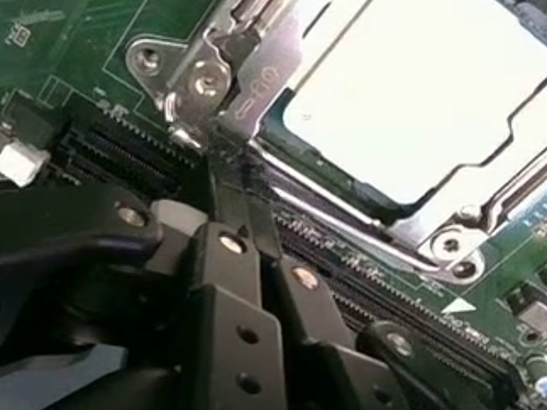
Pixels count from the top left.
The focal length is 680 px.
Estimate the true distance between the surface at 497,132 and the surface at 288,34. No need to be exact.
about 0.05 m
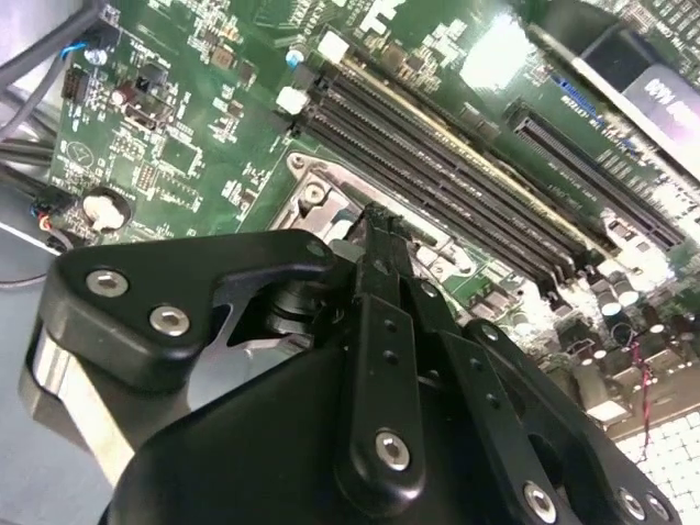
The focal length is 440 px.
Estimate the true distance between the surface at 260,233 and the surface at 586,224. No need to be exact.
about 0.15 m
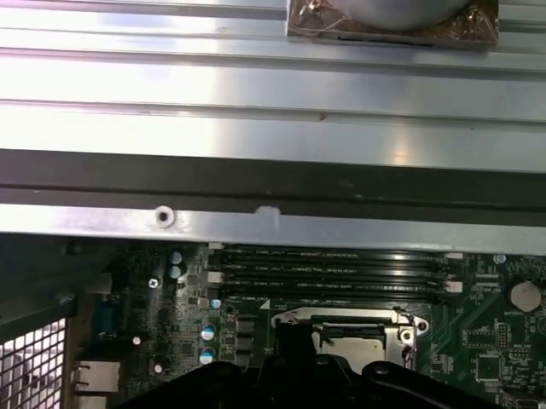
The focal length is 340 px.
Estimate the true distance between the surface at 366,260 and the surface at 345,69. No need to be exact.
about 0.15 m
